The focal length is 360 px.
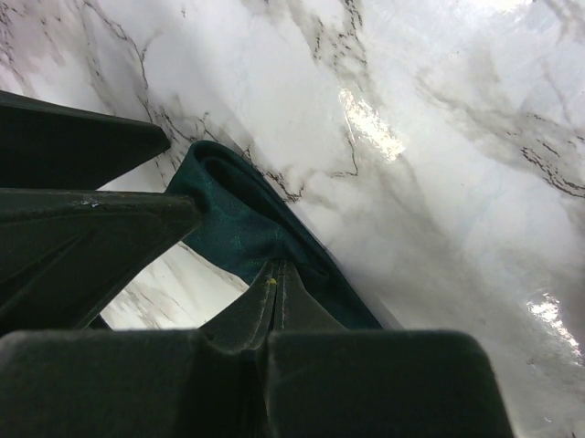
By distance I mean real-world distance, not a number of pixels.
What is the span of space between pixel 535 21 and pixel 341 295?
109 mm

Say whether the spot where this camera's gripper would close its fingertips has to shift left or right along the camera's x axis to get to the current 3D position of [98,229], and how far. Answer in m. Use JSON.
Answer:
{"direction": "left", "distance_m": 0.055}

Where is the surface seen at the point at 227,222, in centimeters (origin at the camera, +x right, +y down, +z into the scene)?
(-2.6, 0.1, 13.8)

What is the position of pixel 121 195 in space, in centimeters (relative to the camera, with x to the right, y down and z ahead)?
(-5.5, -0.8, 11.3)

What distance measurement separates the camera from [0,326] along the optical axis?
109mm

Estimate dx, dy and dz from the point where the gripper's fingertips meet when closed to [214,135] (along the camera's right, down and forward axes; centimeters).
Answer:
(-2.9, -5.6, 0.5)

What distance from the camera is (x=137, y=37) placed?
156 millimetres

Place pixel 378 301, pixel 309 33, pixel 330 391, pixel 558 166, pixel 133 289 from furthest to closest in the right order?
1. pixel 133 289
2. pixel 378 301
3. pixel 309 33
4. pixel 558 166
5. pixel 330 391

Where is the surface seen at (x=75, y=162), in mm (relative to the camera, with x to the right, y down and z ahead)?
(-94, -25, 152)

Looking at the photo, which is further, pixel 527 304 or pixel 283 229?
pixel 283 229

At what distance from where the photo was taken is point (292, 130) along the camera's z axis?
0.134 m

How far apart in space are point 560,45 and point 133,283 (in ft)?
0.803

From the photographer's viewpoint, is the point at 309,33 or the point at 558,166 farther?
the point at 309,33

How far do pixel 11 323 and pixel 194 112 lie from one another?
0.333ft

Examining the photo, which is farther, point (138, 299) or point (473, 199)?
point (138, 299)

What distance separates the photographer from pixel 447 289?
0.416 ft

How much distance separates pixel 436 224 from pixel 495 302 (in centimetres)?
3.3

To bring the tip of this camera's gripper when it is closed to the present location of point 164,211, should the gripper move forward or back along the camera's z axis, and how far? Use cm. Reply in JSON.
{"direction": "back", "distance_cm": 2.9}

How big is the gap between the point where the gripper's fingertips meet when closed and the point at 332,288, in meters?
0.023

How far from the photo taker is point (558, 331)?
113mm

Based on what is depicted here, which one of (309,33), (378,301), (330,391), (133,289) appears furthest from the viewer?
(133,289)

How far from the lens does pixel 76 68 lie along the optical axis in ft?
0.608

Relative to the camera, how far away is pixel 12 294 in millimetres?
104

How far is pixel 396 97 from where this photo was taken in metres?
0.111

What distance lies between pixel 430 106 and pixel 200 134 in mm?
97

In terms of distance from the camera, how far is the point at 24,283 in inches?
4.13

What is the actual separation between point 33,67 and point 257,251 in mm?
180
